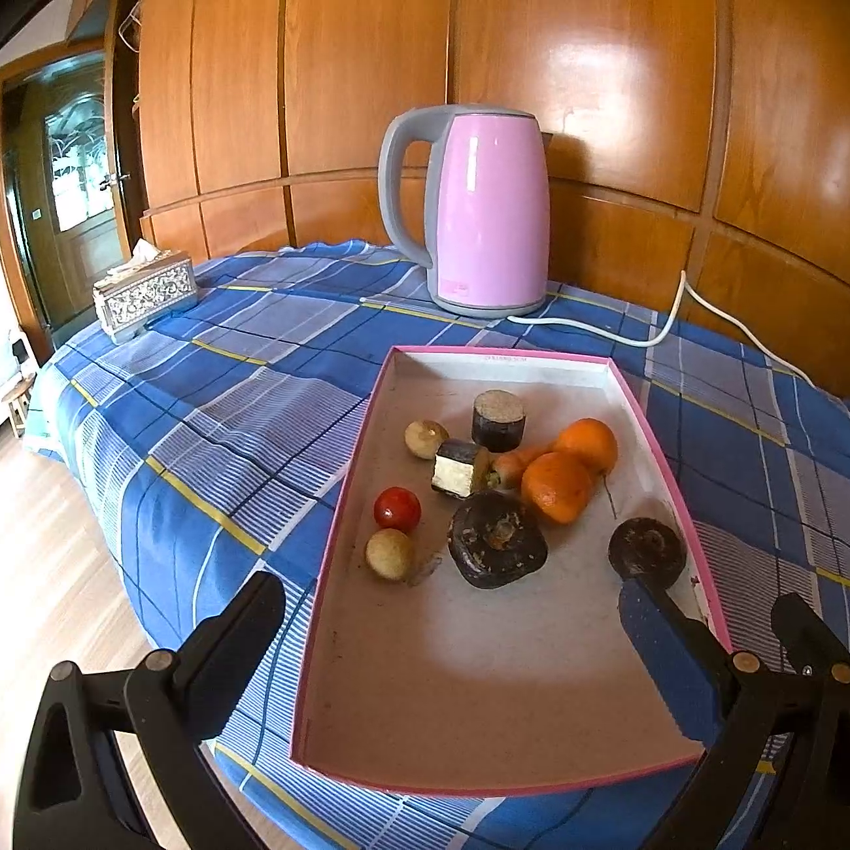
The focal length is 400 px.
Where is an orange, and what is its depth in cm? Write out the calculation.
Pixel: (558, 485)
Edges: (531, 463), (586, 506)
Size in the image = sqrt((586 - 531)**2 + (506 - 463)**2) = 70 px
Actual size ~ 3.8 cm
Distance from the camera = focal length * actual size / size in the image = 400 * 3.8 / 70 = 21.7 cm
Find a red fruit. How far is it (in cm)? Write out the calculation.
Pixel: (397, 509)
Edges: (375, 503), (420, 514)
Size in the image = sqrt((420 - 375)**2 + (514 - 503)**2) = 46 px
Actual size ~ 2.5 cm
Distance from the camera = focal length * actual size / size in the image = 400 * 2.5 / 46 = 21.7 cm
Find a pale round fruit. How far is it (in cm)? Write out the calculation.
Pixel: (390, 550)
Edges: (367, 542), (412, 564)
Size in the image = sqrt((412 - 367)**2 + (564 - 542)**2) = 50 px
Actual size ~ 2.4 cm
Distance from the camera = focal length * actual size / size in the image = 400 * 2.4 / 50 = 19.2 cm
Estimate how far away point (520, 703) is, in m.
0.15
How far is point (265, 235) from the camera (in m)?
0.75
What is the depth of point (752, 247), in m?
0.38
